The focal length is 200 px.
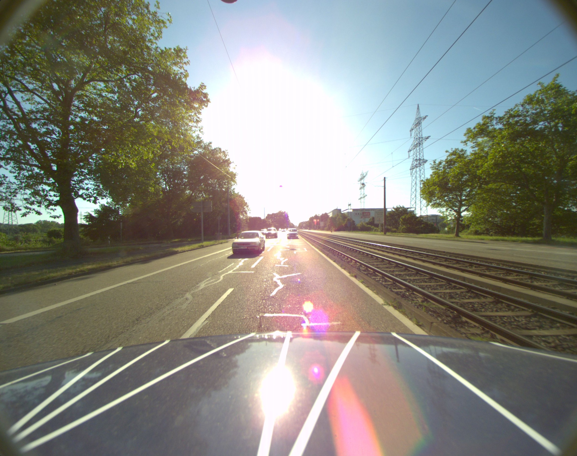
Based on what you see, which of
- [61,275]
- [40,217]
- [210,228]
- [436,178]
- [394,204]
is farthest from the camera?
[394,204]

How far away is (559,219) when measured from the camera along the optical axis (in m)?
30.9

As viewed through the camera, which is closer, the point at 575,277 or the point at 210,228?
the point at 575,277

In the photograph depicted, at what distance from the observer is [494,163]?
1760cm

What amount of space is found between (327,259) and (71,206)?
14.6 metres

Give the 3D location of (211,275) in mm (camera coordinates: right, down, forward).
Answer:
(-2848, 1660, 7421)

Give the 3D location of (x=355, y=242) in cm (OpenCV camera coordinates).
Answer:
(710, 134, 2190)

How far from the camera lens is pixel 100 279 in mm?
7280

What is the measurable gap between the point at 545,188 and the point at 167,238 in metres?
45.4

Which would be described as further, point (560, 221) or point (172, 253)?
point (560, 221)

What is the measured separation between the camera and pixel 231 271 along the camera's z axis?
797cm

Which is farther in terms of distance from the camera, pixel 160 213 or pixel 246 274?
pixel 160 213

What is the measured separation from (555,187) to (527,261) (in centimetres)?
1556

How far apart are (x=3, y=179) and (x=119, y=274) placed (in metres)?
12.6

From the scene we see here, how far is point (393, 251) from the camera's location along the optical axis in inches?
561

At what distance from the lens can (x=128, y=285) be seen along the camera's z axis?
21.0 ft

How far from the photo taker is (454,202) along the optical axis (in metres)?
26.2

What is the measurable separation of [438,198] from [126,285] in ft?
117

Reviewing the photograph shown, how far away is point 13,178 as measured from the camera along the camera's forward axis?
12851 mm

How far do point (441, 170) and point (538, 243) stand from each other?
14.2m

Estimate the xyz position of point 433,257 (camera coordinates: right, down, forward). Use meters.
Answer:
(7.55, 1.45, 10.65)

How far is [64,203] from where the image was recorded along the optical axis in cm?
1064

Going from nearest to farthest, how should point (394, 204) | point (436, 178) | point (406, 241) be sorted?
point (406, 241), point (436, 178), point (394, 204)
